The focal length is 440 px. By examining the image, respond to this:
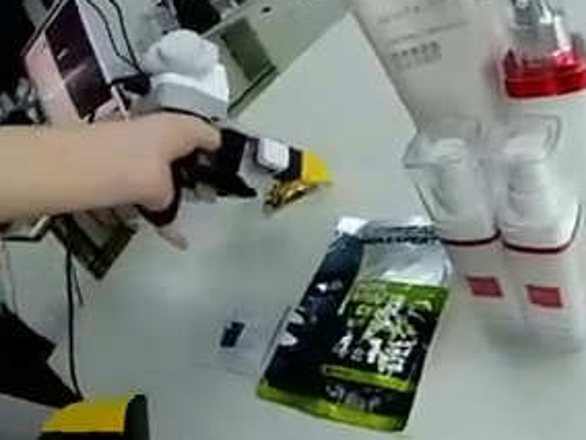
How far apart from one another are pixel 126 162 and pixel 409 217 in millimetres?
206

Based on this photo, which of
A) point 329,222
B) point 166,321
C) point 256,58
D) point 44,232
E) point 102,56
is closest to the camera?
point 329,222

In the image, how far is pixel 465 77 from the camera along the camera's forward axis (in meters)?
0.165

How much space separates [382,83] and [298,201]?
0.737 feet

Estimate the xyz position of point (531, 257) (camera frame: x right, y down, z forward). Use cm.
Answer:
(8.6, 1.4, 14.0)

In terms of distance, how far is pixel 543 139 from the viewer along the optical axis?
0.121 m

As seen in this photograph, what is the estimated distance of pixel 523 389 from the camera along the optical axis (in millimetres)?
175

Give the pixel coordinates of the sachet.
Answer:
(289, 191)

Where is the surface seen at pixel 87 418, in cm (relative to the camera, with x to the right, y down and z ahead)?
(-5.3, 4.8, 9.1)

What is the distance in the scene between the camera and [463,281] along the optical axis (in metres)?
0.182

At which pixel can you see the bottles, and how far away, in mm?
[527, 215], 131 mm

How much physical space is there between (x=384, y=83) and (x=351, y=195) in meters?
0.229

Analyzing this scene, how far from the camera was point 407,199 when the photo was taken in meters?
0.335

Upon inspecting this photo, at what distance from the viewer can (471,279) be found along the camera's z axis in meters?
0.175

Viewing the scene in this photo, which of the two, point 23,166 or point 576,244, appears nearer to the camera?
point 576,244

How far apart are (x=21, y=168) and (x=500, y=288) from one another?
274 mm

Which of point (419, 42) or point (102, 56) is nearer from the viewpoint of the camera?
point (419, 42)

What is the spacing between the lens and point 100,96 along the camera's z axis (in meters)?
0.645

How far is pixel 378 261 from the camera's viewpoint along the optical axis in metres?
0.294
